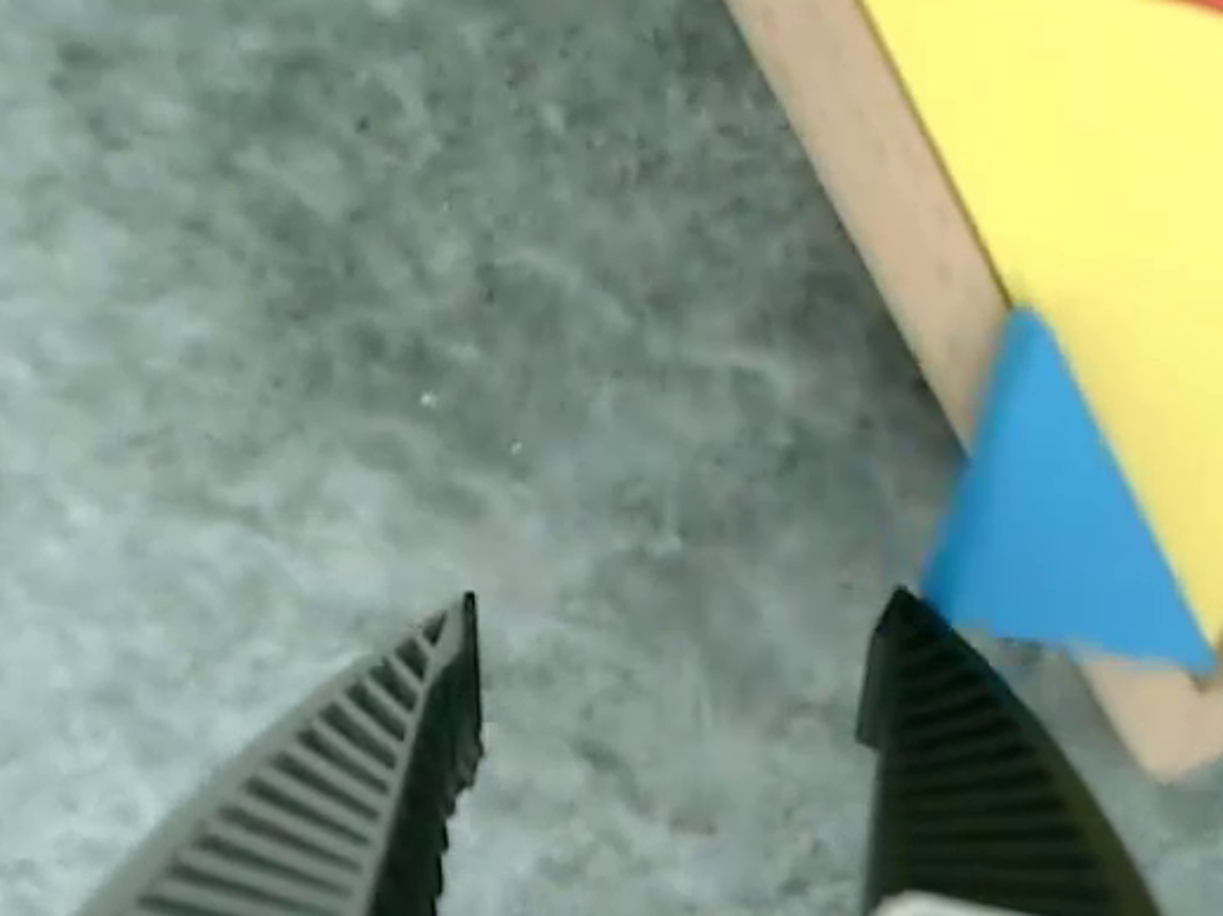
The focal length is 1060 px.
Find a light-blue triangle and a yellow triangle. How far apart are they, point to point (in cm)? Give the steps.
Light-blue triangle: pixel (1044, 558), depth ≈ 12.5 cm
Yellow triangle: pixel (1155, 156), depth ≈ 11.1 cm
Gap in the image plane ≈ 4.3 cm
Depth gap = 12.5 − 11.1 = 1.4 cm
Distance = √(gap in the image plane² + depth gap²) = √(4.3² + 1.4²) = 4.5 cm
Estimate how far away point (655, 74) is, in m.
0.11
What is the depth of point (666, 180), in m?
0.12
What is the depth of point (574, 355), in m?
0.12
